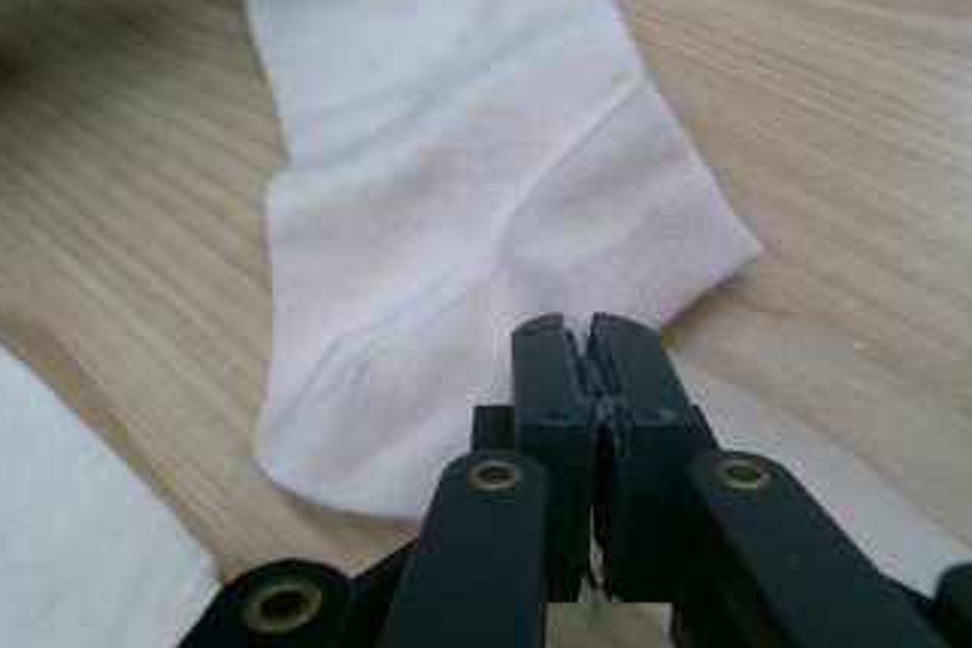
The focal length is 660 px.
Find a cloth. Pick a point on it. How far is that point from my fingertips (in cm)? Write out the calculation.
Where the fingertips would meet: pixel (577, 374), depth ≈ 11.2 cm
Cloth: pixel (492, 195), depth ≈ 12.5 cm
Ahead = object depth − fingertip depth = 12.5 − 11.2 = 1.3 cm
Right of the fingertips ≈ -1.5 cm
Down from the fingertips ≈ -3.3 cm
Distance = √(ahead² + right² + down²) = √(1.3² + (-1.5)² + (-3.3)²) = 3.9 cm
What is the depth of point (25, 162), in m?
0.16
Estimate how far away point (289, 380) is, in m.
0.13
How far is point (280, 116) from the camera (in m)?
0.15
